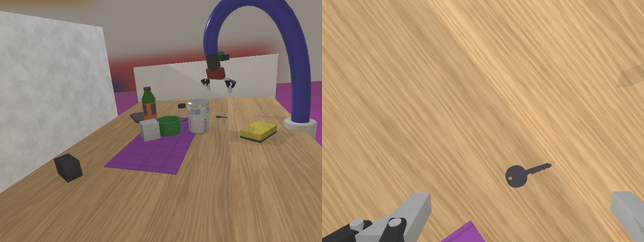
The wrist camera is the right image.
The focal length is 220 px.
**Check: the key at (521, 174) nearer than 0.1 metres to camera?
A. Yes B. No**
B

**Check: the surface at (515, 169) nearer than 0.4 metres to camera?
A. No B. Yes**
B

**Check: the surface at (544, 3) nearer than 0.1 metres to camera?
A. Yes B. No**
B

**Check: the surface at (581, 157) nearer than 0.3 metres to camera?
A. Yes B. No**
A

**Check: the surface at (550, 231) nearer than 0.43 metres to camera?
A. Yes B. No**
A

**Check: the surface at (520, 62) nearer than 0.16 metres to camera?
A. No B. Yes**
A

